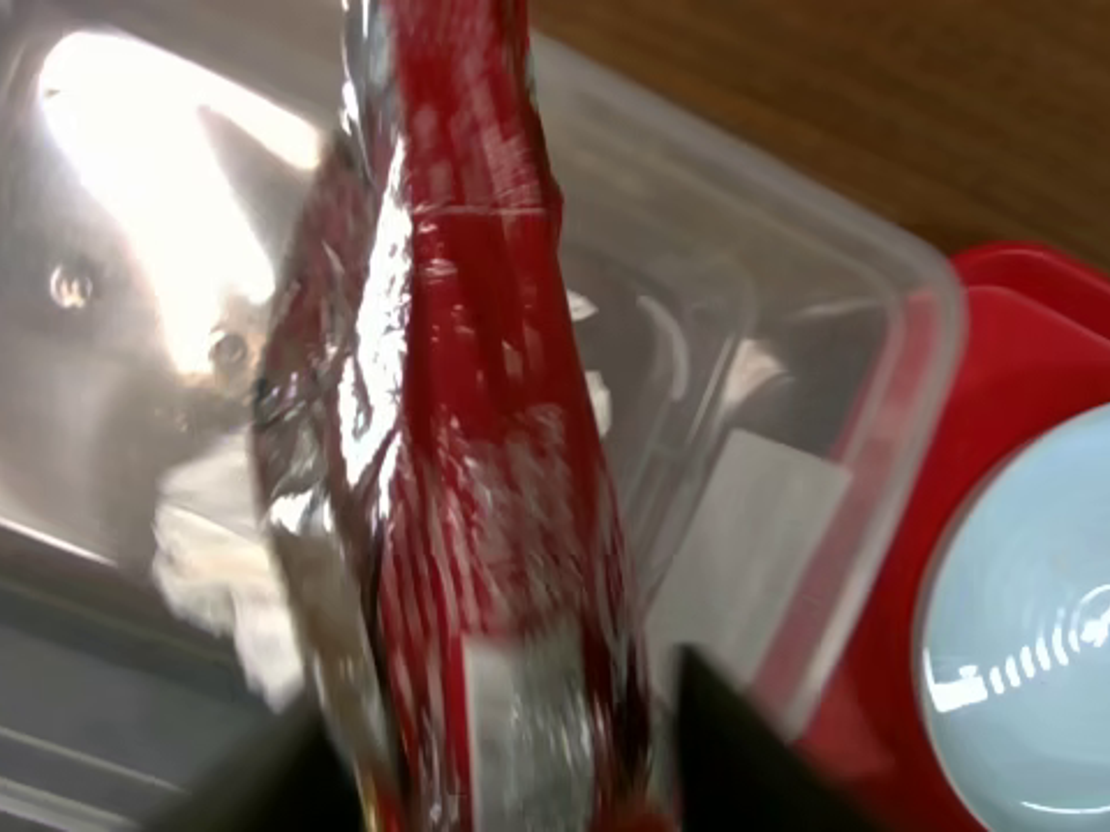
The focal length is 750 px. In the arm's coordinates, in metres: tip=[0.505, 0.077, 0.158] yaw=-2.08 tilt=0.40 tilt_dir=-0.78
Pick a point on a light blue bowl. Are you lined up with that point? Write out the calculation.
Light blue bowl: pixel (1092, 622)
Where the gripper would land: (518, 683)
Error right in the picture ~ 0.243 m
Error up in the picture ~ -0.057 m (as if seen from straight overhead; perspective puts the point's pixel above the landing spot)
Picture right, in the arm's axes = (cos(yaw), sin(yaw)) = (cos(-2.08), sin(-2.08)) = (-0.487, -0.873)
Picture up, in the arm's axes = (-sin(yaw), cos(yaw)) = (0.873, -0.487)
Move = error right * picture right + error up * picture up = 0.243 * (-0.487, -0.873) + (-0.057) * (0.873, -0.487) = (-0.168, -0.184) m
Target = tip + move = (0.505, 0.077) + (-0.168, -0.184) = (0.337, -0.107) m
Length of the move = sqrt((-0.168)**2 + (-0.184)**2) = 0.249 m
Lined up (within 0.02 m)? 0.249 >= 0.02, so no
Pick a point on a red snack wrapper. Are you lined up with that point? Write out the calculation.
Red snack wrapper: pixel (440, 521)
Where the gripper would land: (518, 683)
Error right in the picture ~ -0.010 m
Error up in the picture ~ 0.024 m
Picture right, in the arm's axes = (cos(yaw), sin(yaw)) = (cos(-2.08), sin(-2.08)) = (-0.487, -0.873)
Picture up, in the arm's axes = (-sin(yaw), cos(yaw)) = (0.873, -0.487)
Move = error right * picture right + error up * picture up = -0.010 * (-0.487, -0.873) + 0.024 * (0.873, -0.487) = (0.026, -0.003) m
Target = tip + move = (0.505, 0.077) + (0.026, -0.003) = (0.531, 0.074) m
Length of the move = sqrt(0.026**2 + (-0.003)**2) = 0.026 m
Lined up (within 0.02 m)? 0.026 >= 0.02, so no
